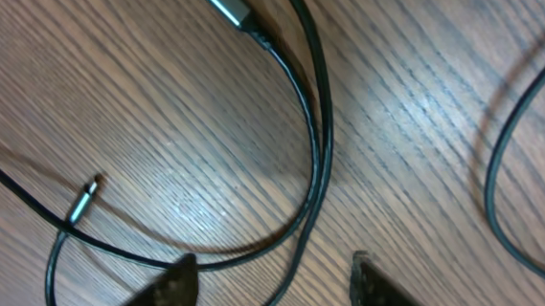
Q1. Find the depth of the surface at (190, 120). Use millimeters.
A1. 160 mm

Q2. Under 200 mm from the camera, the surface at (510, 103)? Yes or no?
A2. Yes

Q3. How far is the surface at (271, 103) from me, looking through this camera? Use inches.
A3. 5.9 in

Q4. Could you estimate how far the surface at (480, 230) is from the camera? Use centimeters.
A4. 16.0 cm

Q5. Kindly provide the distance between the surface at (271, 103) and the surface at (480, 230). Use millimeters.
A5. 128 mm

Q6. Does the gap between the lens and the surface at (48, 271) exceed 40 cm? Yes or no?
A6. No

